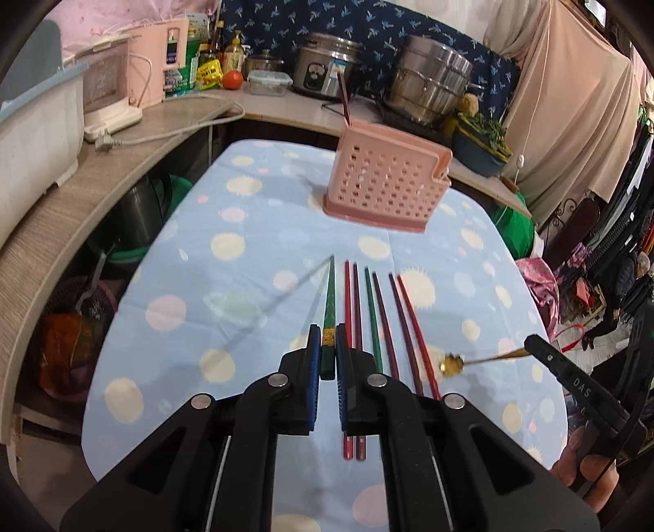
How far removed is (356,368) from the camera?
3.20 inches

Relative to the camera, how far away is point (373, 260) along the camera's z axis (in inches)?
13.78

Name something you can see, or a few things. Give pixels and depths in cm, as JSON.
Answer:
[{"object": "rice cooker", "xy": [322, 75], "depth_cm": 68.4}, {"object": "pink utensil basket", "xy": [384, 184], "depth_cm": 35.3}, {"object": "spoon", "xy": [453, 361], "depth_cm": 26.6}, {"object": "green chopstick", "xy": [329, 311], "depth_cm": 27.7}]

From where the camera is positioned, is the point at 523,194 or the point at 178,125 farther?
the point at 523,194

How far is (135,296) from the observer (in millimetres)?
223

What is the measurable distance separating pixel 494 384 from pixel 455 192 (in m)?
0.52

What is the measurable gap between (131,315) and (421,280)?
37.7 cm

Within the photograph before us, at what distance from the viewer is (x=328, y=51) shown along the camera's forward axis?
0.63 metres

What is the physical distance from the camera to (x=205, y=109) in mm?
444

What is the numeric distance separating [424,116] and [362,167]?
61.1 centimetres

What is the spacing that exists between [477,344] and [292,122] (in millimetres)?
625

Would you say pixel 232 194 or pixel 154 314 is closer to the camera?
pixel 154 314

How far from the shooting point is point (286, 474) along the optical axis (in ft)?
0.52

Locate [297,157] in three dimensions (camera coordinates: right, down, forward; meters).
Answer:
(-0.065, -0.231, 0.503)

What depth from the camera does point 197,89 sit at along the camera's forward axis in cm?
59.3

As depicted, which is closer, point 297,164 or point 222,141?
point 297,164

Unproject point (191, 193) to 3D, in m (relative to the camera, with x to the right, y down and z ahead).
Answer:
(-0.223, -0.118, 0.357)

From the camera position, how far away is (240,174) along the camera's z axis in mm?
416
